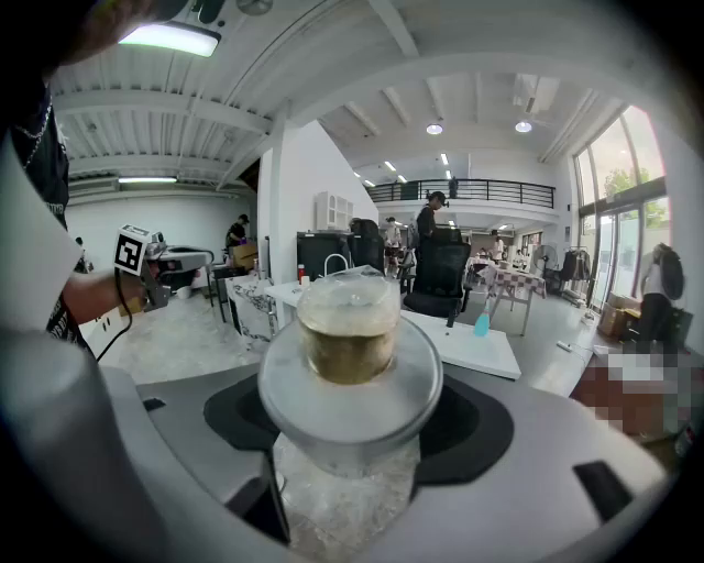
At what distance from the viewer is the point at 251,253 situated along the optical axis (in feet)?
8.64

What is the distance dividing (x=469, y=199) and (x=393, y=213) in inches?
122.77

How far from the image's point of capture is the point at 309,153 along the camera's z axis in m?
2.62

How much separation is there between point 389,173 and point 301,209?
23.141 feet

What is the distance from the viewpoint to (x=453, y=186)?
558.5cm

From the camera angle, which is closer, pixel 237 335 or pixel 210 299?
pixel 237 335

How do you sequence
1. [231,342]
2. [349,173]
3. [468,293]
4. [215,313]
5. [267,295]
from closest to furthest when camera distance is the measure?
1. [468,293]
2. [267,295]
3. [231,342]
4. [215,313]
5. [349,173]

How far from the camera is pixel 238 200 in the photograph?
4.07 m

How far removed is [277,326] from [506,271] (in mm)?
3018

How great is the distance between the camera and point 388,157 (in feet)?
21.24

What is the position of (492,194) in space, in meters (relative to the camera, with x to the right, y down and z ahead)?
(4.958, -3.117, 4.550)

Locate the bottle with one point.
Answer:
[351,331]

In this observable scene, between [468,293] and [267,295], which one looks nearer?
[468,293]

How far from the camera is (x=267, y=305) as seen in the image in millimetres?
1550

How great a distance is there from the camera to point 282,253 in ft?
5.80

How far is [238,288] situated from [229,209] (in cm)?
394.4

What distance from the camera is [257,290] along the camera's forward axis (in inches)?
68.64

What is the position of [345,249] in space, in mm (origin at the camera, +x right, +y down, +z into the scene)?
(-92, -365, 1890)
